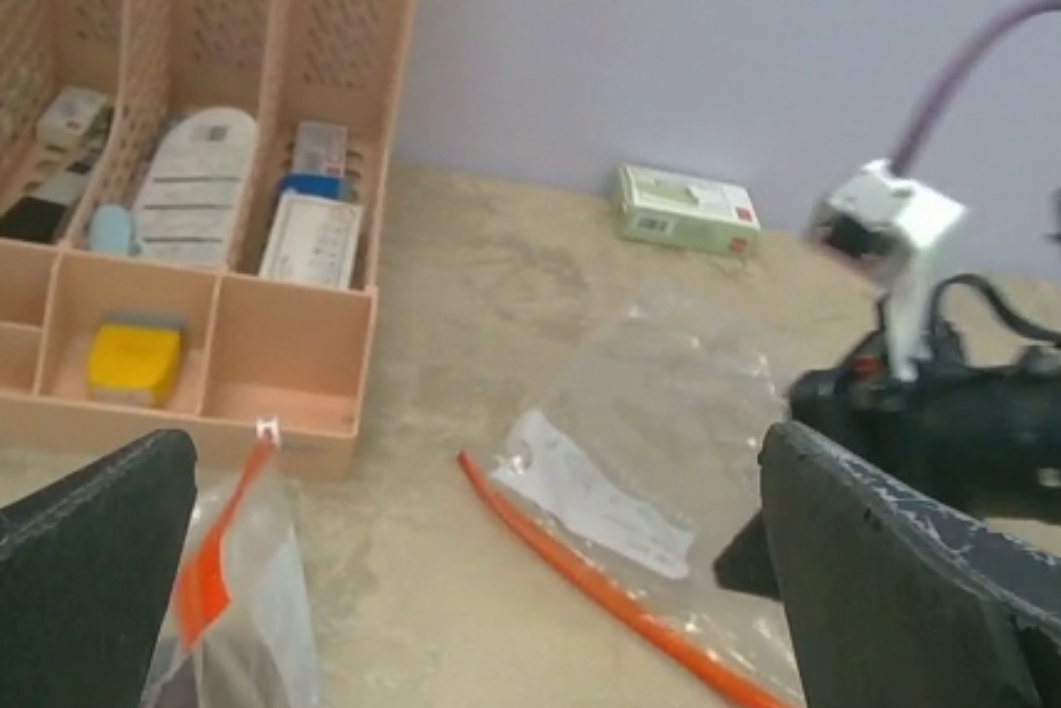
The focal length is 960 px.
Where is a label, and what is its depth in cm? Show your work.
Location: (546, 467)
Endpoints: (508, 439), (688, 561)
Size in the image = √((688 - 508)² + (561 - 439)²) = 217 px
True size ≈ 12.2 cm
Distance = focal length · true size / size in the image = 960 · 12.2 / 217 = 54.0 cm
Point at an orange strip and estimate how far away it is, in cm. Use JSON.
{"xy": [726, 682], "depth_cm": 49.7}
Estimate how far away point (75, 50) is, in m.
0.692
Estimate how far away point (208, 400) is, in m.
0.520
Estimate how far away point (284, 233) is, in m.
0.610
